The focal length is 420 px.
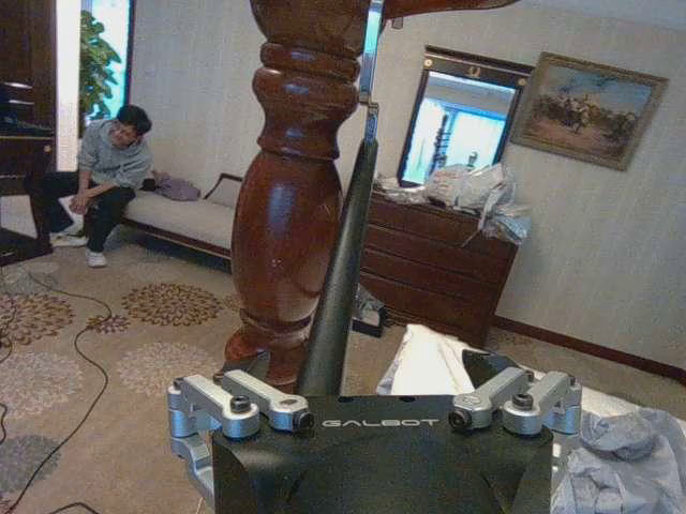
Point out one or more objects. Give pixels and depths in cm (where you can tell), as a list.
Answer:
- dark turned-wood coat stand (283, 213): 29.6 cm
- black clothes hanger (338, 277)

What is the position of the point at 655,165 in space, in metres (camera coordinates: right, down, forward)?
(2.151, -0.669, 2.877)

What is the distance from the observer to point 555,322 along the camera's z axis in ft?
10.83

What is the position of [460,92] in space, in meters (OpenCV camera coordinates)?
(0.832, -1.211, 2.991)

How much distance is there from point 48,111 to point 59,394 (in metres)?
3.15

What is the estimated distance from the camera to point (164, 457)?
5.056 feet

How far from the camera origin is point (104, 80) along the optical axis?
3655 mm

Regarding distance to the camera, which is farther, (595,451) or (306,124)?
(595,451)

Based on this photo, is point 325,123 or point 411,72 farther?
point 411,72

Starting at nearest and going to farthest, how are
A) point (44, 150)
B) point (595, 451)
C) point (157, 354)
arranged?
point (595, 451) → point (157, 354) → point (44, 150)

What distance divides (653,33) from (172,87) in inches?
138.32

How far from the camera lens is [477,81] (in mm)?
2948

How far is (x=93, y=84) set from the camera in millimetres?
3690

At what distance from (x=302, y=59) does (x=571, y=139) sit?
3225mm

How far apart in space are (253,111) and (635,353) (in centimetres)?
354.9

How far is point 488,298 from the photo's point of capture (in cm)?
287.0

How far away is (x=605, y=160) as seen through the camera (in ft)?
9.62

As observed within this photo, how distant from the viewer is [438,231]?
2825 mm
